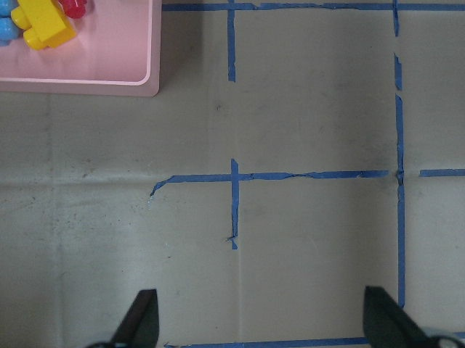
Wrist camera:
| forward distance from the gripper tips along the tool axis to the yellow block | 29.1 centimetres. |
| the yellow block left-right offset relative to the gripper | Left 25.0 centimetres. |
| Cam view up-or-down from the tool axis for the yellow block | Up. |
